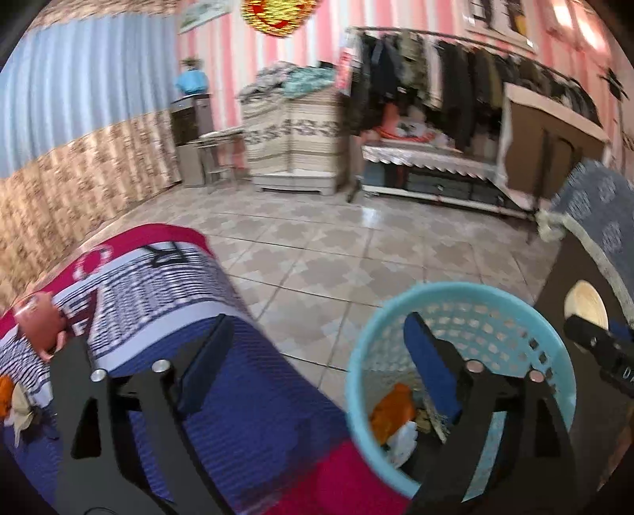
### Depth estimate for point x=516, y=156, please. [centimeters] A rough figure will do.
105 cm

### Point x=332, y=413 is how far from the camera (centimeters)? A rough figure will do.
16 cm

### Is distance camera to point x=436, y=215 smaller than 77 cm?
no

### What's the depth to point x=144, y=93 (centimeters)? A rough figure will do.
170 cm

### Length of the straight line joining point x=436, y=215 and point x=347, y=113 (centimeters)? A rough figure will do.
100 cm

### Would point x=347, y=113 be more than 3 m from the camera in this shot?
no

